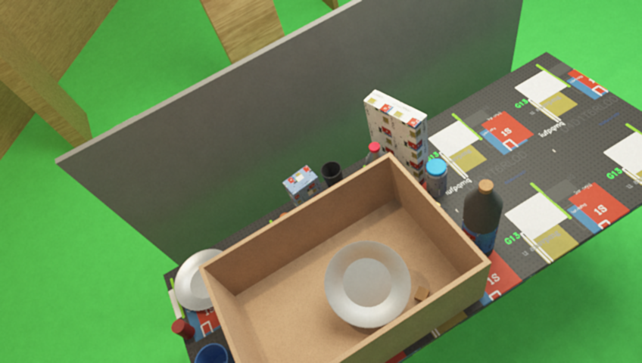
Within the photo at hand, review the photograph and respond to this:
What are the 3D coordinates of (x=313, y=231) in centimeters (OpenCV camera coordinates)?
(-2.1, 14.7, 126.3)

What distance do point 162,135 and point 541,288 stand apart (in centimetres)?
166.3

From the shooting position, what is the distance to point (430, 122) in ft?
4.936

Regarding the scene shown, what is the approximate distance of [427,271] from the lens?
1206 mm

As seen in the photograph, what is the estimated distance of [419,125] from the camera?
1.144 meters

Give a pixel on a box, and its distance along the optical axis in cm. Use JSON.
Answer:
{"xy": [303, 186], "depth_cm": 127.4}

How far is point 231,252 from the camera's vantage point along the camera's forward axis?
1136mm

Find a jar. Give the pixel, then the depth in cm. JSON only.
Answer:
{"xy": [436, 178], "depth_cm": 124.5}

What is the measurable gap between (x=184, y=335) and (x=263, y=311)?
23.2 cm

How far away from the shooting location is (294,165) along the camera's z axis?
1576 mm

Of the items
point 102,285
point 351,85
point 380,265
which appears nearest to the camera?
point 380,265

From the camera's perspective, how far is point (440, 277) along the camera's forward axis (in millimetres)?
1186

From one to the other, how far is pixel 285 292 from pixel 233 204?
0.440 metres

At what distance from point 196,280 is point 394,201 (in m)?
0.668

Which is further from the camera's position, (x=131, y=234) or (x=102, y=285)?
(x=131, y=234)

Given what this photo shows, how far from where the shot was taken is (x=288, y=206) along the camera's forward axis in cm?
144.0

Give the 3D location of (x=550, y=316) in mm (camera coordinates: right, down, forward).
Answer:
(958, 566, 1804)

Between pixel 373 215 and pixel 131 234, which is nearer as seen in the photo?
pixel 373 215

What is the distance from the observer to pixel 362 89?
58.18 inches

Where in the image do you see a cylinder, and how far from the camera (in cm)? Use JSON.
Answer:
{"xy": [183, 329], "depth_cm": 120.5}
